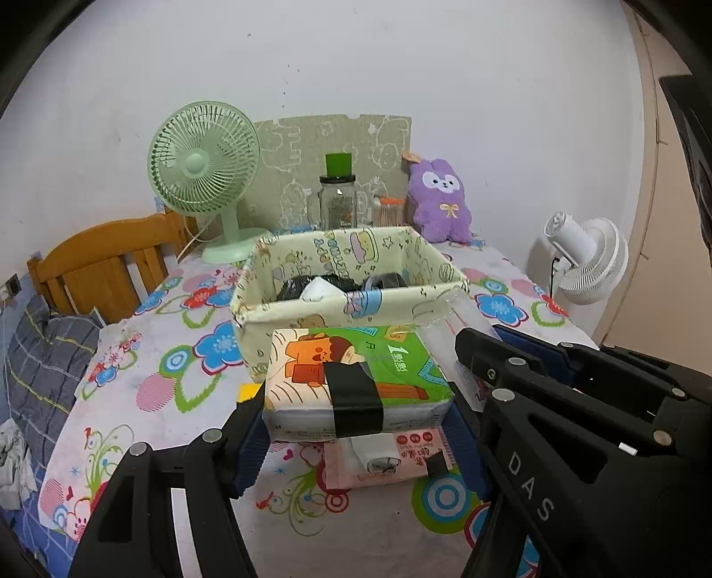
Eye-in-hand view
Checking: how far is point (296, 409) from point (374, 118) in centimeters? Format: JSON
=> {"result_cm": 65.7}
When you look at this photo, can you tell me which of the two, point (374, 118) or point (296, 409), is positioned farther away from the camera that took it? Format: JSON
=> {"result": "point (374, 118)"}
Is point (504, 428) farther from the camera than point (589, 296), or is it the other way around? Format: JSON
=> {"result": "point (589, 296)"}
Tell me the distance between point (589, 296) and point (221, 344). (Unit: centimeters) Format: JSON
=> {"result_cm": 85.1}
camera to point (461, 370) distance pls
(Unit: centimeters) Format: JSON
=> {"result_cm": 13.4}
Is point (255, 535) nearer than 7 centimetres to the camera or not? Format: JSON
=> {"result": false}
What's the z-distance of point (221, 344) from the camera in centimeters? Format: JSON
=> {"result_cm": 29.9}
